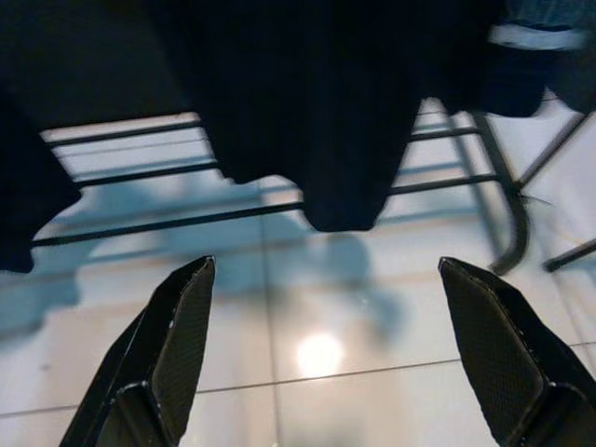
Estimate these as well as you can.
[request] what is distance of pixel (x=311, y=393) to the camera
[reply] 65.6 centimeters or so.
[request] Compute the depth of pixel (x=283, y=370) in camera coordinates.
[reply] Approximately 67.2 centimeters.
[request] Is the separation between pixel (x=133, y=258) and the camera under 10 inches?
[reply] No.
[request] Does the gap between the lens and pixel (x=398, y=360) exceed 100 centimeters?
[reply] No.
